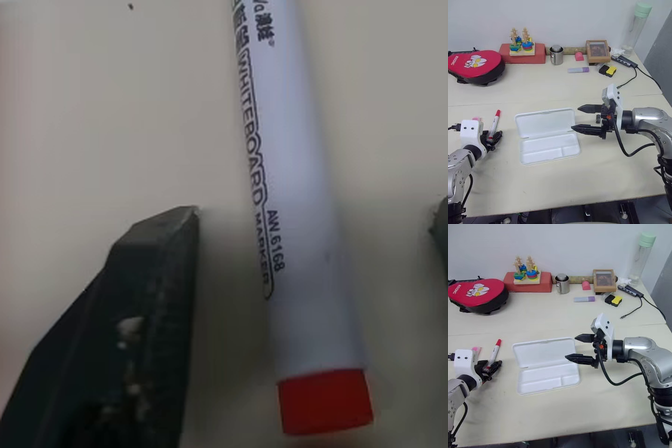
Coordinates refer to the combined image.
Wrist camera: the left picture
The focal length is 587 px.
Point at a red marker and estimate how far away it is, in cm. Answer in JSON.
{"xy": [289, 172], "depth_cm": 9.9}
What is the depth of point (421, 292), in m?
0.099
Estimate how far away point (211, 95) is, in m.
0.122
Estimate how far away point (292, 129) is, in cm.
10.4
